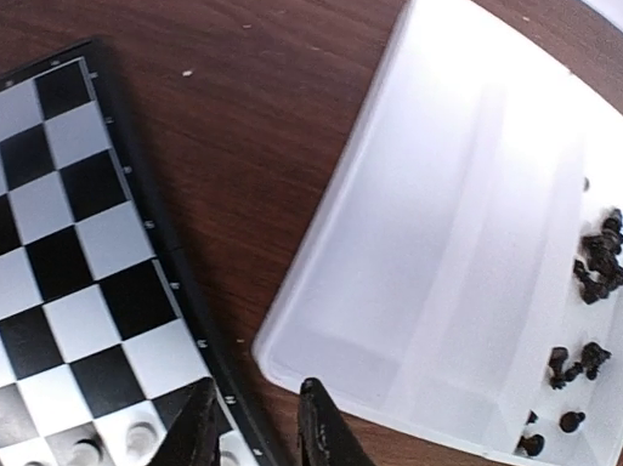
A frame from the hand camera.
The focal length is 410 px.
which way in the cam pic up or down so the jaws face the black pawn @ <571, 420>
down

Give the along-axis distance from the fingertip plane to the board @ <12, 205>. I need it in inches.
about 4.4 inches

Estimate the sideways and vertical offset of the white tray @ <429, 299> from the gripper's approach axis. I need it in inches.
right by 4.0 inches, down by 2.6 inches

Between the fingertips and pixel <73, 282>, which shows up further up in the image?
pixel <73, 282>

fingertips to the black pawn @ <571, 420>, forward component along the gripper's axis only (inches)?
about 1.8 inches

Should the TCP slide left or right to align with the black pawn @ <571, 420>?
right

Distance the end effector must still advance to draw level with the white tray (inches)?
about 4.3 inches

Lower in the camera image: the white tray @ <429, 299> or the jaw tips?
the jaw tips

